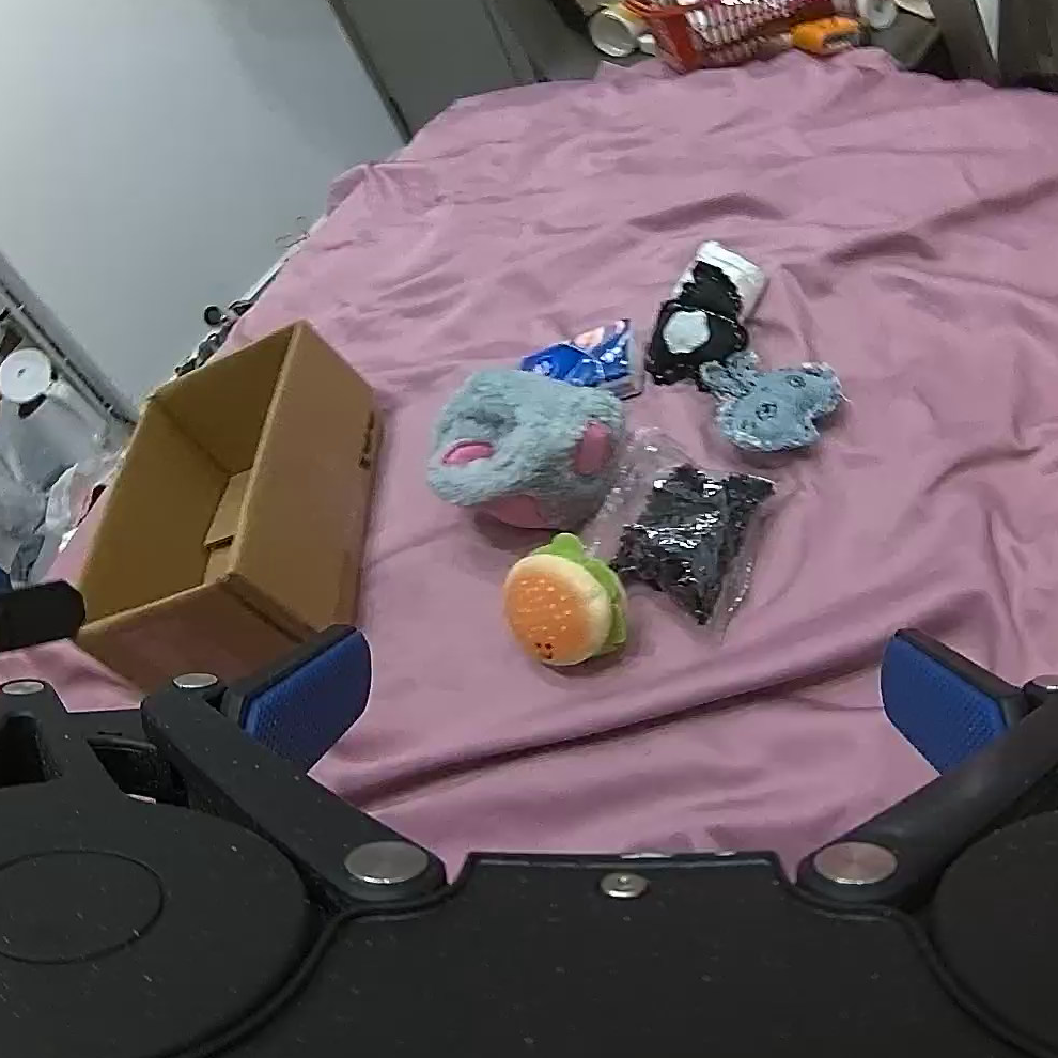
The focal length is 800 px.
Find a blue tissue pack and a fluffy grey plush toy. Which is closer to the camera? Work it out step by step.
Blue tissue pack: at (597, 356), depth ≈ 44.4 cm
Fluffy grey plush toy: at (526, 447), depth ≈ 36.8 cm
Comparison: 36.8 < 44.4
Closer to the camera: fluffy grey plush toy
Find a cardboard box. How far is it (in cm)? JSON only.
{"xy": [265, 437], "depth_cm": 39.8}
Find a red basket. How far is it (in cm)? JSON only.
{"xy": [716, 32], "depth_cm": 70.6}
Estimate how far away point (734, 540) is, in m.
0.342
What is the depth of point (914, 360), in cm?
39.5
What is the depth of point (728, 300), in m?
0.425
